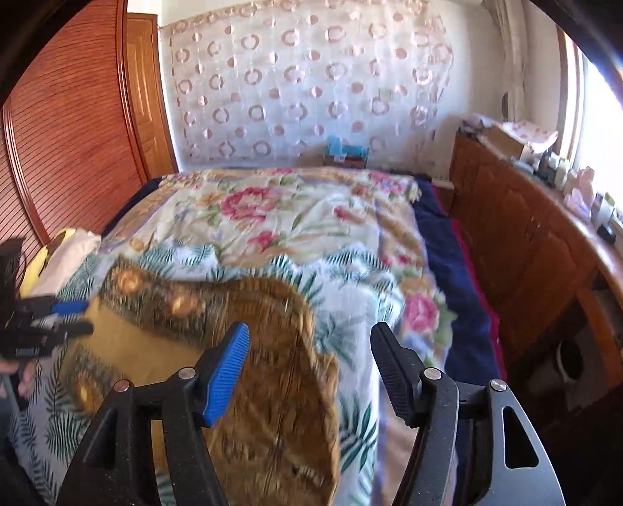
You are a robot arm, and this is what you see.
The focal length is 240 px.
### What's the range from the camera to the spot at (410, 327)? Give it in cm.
52.9 cm.

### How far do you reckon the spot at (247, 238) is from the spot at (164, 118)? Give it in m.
1.724 m.

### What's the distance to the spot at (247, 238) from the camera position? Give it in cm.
76.4 cm.

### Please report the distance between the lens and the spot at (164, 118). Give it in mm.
1505 mm.

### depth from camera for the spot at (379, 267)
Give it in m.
0.667 m.

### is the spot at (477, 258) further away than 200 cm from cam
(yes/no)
No.

